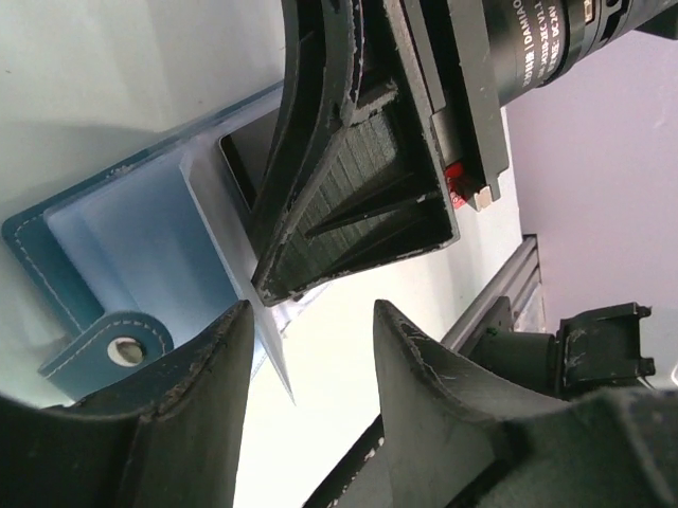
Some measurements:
- farther one between the spot at pixel column 631, row 146 and the spot at pixel column 48, row 222: the spot at pixel column 631, row 146
- the spot at pixel column 243, row 333 depth (from camera): 12 cm
- the spot at pixel column 262, row 421 observed depth: 21 cm
- the spot at pixel column 632, row 324 depth value: 37 cm
- sensor-to-spot at pixel column 307, row 236 distance: 16 cm
- the spot at pixel column 96, row 50 depth from viewpoint: 15 cm
